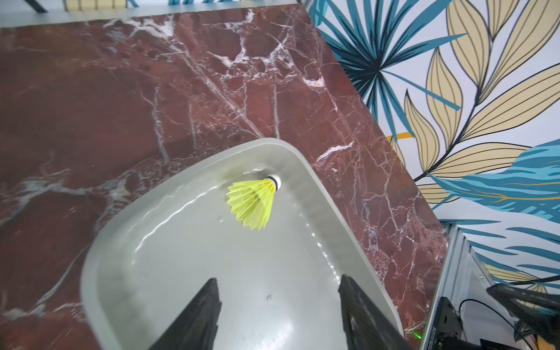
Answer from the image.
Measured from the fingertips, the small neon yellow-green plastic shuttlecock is 186 mm away.
